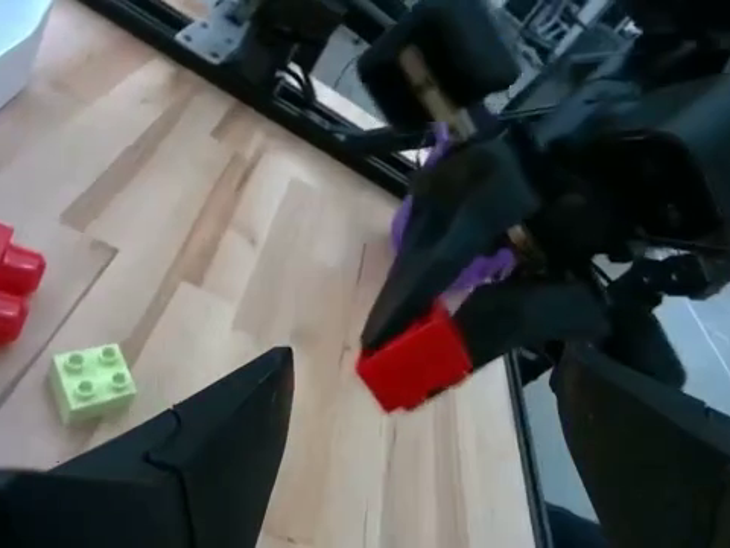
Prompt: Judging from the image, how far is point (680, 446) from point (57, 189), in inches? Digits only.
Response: 15.1

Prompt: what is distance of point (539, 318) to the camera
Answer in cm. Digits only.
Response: 17.9

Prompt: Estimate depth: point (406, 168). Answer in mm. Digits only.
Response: 632

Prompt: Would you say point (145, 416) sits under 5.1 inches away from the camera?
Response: no

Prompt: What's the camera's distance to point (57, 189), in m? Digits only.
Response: 0.341

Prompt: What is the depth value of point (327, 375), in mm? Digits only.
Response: 369

